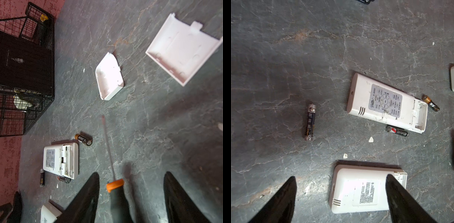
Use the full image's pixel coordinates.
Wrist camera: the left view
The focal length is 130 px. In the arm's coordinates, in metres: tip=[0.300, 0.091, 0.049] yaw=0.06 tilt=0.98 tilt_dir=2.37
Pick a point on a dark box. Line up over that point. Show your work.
Dark box: at (2, 54)
Where the gripper would land: (155, 169)
Error right in the image ≈ -0.331 m
Error up in the image ≈ 0.207 m
Image right, in the arm's axes = (cos(yaw), sin(yaw)) = (cos(0.06), sin(0.06)) = (0.998, 0.060)
Image up, in the arm's axes = (-sin(yaw), cos(yaw)) = (-0.060, 0.998)
Move = error right · image right + error up · image up = -0.331 · (0.998, 0.060) + 0.207 · (-0.060, 0.998) = (-0.343, 0.187) m
New position = tip + move = (0.300, 0.091) + (-0.343, 0.187) = (-0.043, 0.278) m
Distance to move = √((-0.343)² + 0.187²) = 0.391 m
Already lined up (within 0.02 m)? 0.391 ≥ 0.02, so no
